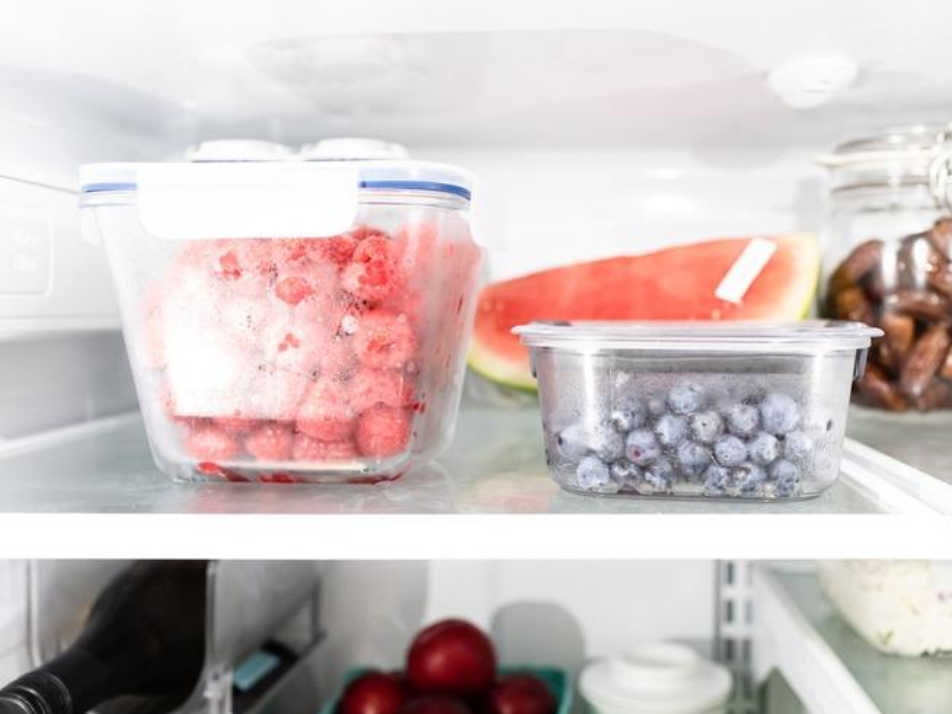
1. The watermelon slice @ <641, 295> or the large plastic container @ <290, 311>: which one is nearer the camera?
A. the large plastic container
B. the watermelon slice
A
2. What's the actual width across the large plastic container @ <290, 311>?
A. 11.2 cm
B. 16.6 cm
B
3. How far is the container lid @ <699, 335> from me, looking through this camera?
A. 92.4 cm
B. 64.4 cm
B
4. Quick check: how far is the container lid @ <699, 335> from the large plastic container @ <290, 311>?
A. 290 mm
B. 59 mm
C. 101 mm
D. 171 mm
D
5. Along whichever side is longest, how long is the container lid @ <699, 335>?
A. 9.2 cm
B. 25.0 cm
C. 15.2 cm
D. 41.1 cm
C
